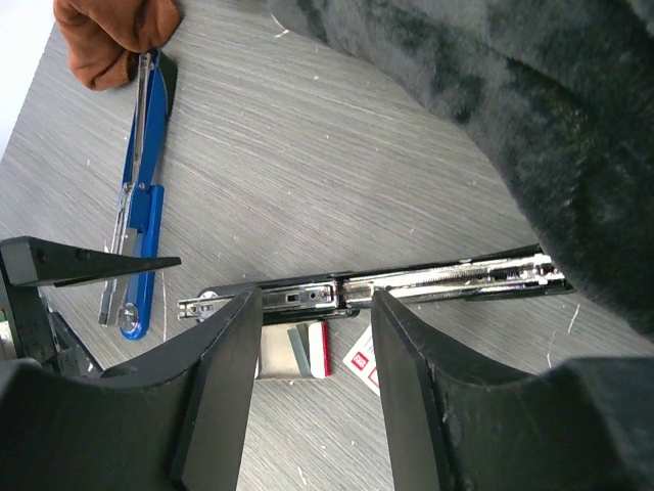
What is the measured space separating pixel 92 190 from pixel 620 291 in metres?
0.502

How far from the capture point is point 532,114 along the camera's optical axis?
0.126 meters

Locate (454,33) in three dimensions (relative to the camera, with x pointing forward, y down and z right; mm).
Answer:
(142, -77, 47)

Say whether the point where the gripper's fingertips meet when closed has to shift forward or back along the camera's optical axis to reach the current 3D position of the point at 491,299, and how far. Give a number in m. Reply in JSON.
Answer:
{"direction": "forward", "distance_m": 0.088}

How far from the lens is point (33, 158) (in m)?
0.546

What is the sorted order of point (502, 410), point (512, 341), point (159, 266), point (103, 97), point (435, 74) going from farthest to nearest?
point (103, 97), point (159, 266), point (512, 341), point (435, 74), point (502, 410)

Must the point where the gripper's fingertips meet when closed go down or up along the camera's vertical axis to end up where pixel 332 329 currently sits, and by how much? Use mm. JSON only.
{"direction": "down", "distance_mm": 39}

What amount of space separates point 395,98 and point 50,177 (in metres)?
0.465

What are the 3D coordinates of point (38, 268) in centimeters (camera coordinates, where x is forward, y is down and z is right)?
(18.5, 0.9, -13.2)

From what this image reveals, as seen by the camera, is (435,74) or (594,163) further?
(435,74)

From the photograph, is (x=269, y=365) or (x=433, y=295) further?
(x=269, y=365)

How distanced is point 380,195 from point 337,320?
0.094 meters

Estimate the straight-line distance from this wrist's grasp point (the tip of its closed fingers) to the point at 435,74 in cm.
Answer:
9.7

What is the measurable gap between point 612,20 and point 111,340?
17.72 inches

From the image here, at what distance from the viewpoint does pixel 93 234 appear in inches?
17.74

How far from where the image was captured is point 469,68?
0.467ft

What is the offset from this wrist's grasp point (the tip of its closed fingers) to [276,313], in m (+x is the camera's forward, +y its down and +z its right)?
(0.137, 0.027, -0.030)

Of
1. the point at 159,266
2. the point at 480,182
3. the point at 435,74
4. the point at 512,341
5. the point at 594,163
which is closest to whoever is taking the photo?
the point at 594,163

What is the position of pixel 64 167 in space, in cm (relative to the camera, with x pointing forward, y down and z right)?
(50.2, -10.4, -32.4)

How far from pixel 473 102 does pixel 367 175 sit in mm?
148

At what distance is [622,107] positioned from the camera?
0.333ft

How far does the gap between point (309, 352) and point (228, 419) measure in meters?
0.192

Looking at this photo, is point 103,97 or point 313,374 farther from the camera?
point 103,97

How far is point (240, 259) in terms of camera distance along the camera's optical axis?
0.339 metres

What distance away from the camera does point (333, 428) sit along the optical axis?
0.912 ft

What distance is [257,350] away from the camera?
0.468ft

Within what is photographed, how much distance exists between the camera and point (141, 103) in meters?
0.394
